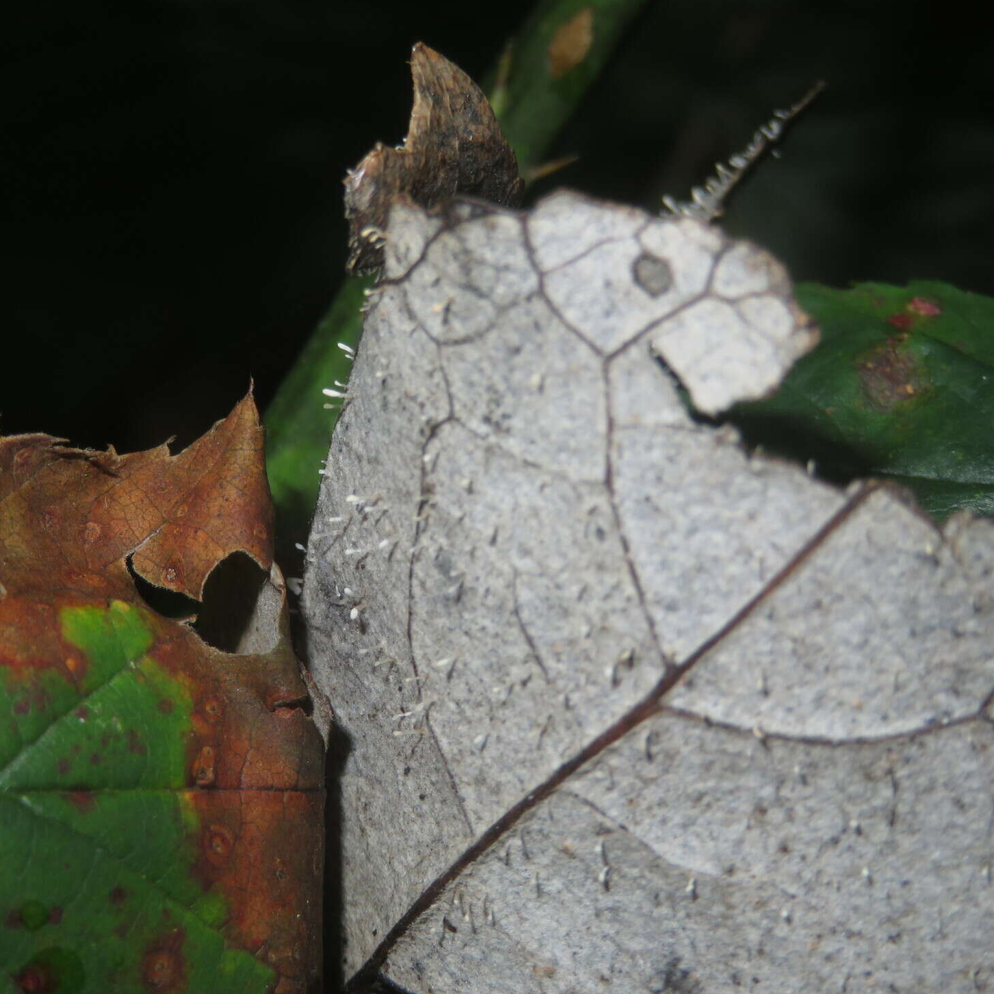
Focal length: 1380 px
Prompt: Depth reading at the dried leaf fragment at [429, 157]?
Response: 0.066 meters.

Prompt: how far away is the hole in leaf at [231, 603] from the camera in this shot
Response: 0.076 meters.

